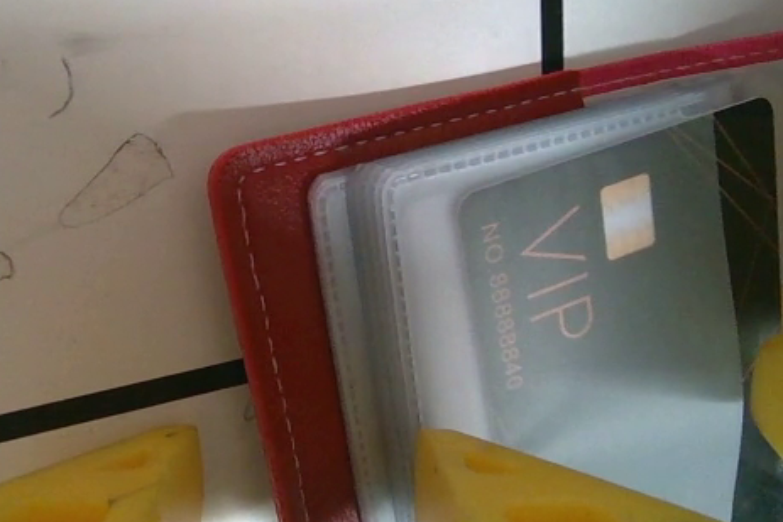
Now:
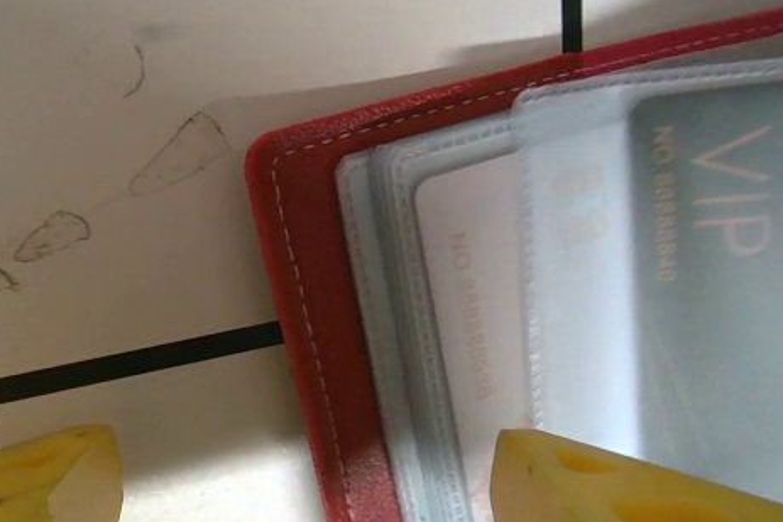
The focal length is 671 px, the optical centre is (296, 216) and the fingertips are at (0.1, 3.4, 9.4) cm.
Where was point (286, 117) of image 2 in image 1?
[242, 135]
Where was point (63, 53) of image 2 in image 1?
out of view
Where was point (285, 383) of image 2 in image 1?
[239, 436]
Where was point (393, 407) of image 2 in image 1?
[367, 453]
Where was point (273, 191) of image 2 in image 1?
[238, 213]
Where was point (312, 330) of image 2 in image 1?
[278, 366]
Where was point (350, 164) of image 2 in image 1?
[327, 184]
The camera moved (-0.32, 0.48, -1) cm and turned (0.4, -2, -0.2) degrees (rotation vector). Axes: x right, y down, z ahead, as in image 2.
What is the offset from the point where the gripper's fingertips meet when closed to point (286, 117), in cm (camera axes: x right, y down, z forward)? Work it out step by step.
In image 1: (242, 135)
Lens distortion: small
Without the rotation = (242, 135) rotated by (-0.4, 2, 0.2) degrees = (266, 140)
Disparity in y = 140 - 117 = 23 px
Pixels from centre = 140 - 216 = -76 px
Depth = (focal length * move down - pixels from centre * move ahead) / disparity = (671 * 0.48 - (-76) * (-1)) / 23 = (322.08 - 76) / 23 = 246.08 / 23 = 10.7 cm
Right of the camera = (x - centre x) * depth / focal length = (286 - 296) * 10.7 / 671 = -0.2 cm
Down from the camera = (y - centre y) * depth / focal length = (117 - 216) * 10.7 / 671 = -1.6 cm
Offset = (right, down, depth) - fingertips = (-0.2, -1.6, 10.7) - (0.1, 3.4, 9.4) = (-0.3, -5.0, 1.3) cm
If I closed now, would that point be between the fingertips? no
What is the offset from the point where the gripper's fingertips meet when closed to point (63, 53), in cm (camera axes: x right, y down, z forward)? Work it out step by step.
In image 1: out of view, so can't triangulate
Depth ≈ 8.8 cm
Right of the camera = (x - centre x) * depth / focal length = (63 - 296) * 8.8 / 671 = -3.1 cm
Down from the camera = (y - centre y) * depth / focal length = (53 - 216) * 8.8 / 671 = -2.1 cm
Offset = (right, down, depth) - fingertips = (-3.1, -2.1, 8.8) - (0.1, 3.4, 9.4) = (-3.2, -5.5, -0.6) cm
If I closed now, would that point be between the fingertips? no
